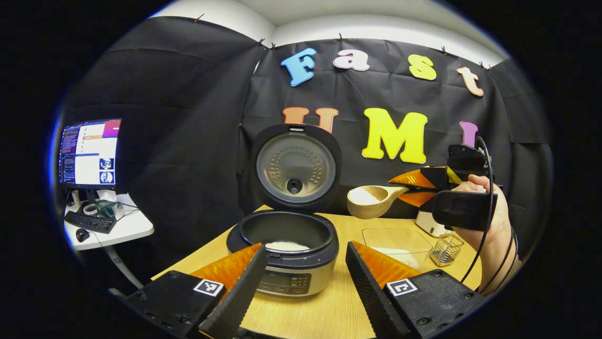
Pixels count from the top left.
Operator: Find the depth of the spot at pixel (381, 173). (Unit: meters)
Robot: 0.745 m.
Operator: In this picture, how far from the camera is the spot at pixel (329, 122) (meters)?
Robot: 0.835 m.
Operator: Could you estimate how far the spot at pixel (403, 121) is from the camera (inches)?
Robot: 26.8 in.
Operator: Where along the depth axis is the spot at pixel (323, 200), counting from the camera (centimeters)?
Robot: 40.1 cm.
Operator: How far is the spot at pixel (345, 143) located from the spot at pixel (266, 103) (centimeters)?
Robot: 54.7 cm.
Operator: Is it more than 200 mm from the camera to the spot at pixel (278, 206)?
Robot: Yep.
